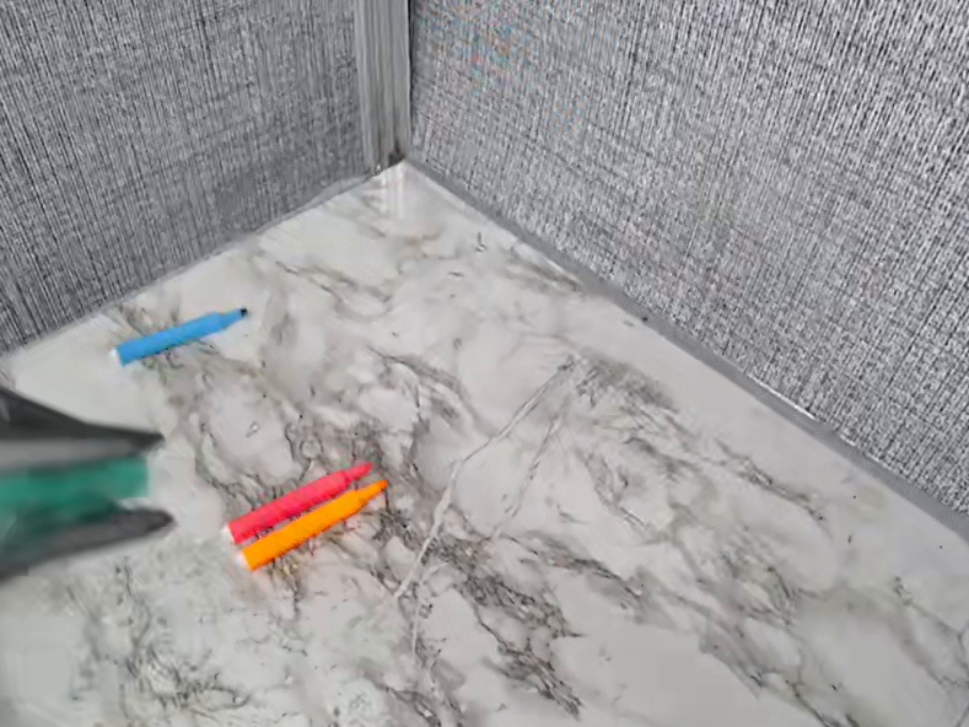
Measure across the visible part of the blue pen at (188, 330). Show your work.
Actual span ≈ 11.5 cm
Edges: (118, 355), (246, 311)
Apparent span = √((246 - 118)² + (355 - 311)²) = 135 px
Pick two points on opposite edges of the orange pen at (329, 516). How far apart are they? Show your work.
Actual span ≈ 11.6 cm
Edges: (243, 561), (386, 487)
Apparent span = √((386 - 243)² + (561 - 487)²) = 161 px
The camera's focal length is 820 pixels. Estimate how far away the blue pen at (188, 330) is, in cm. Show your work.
Depth = focal length · actual span / apparent span = 820 · 11.5 / 135 = 69.9 cm
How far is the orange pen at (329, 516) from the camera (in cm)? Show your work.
Depth = focal length · actual span / apparent span = 820 · 11.6 / 161 = 59.1 cm
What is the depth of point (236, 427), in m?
0.68
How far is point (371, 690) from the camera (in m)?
0.54
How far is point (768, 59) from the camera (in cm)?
62.5
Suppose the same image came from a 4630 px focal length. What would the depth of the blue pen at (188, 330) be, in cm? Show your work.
Depth = focal length · actual span / apparent span = 4630 · 11.5 / 135 = 394.4 cm
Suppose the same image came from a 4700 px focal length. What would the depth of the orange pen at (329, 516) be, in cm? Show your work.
Depth = focal length · actual span / apparent span = 4700 · 11.6 / 161 = 338.6 cm
